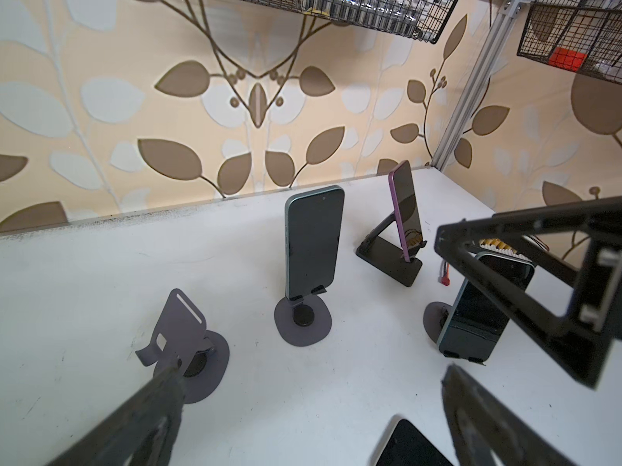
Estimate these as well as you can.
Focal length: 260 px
### distance camera the spot at (260, 114)
1. 0.519 m
2. 1.130 m
1.

### What's farther from the viewpoint: the spot at (110, 386) or the spot at (91, 311)?
1. the spot at (91, 311)
2. the spot at (110, 386)
1.

### Checking: how far is the spot at (585, 308) from my camera right now?
1. 0.094 m
2. 0.155 m
1.

### Can you tell me whether the spot at (168, 262) or the spot at (441, 210) is closer to the camera?
1. the spot at (441, 210)
2. the spot at (168, 262)
2.

### What's the distance to the spot at (413, 251) from the camera position?
1. 0.295 m
2. 0.437 m
2.

### Distance of the spot at (91, 311) relative to the spot at (585, 308)?
1. 0.214 m
2. 0.322 m
3. 0.484 m
4. 0.728 m
3.

